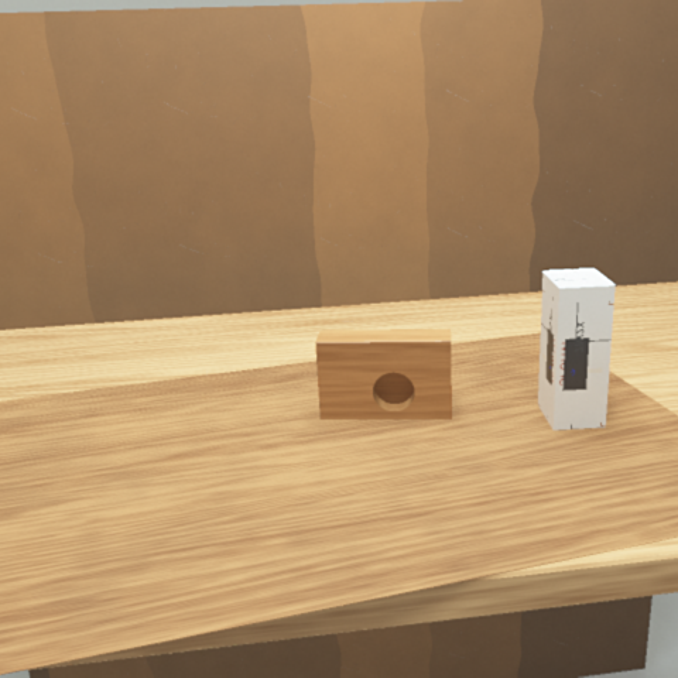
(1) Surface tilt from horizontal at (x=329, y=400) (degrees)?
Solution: 90
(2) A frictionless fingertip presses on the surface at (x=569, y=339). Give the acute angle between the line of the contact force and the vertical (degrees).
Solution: 90
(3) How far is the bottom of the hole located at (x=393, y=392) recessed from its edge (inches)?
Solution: 0.6
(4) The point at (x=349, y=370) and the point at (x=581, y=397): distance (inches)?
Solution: 7.6
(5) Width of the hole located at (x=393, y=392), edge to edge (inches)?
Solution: 1.4
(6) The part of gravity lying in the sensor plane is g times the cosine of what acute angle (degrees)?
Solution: 19
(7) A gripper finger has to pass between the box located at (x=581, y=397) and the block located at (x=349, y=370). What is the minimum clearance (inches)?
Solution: 3.0
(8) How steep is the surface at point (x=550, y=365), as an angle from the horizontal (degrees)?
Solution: 90
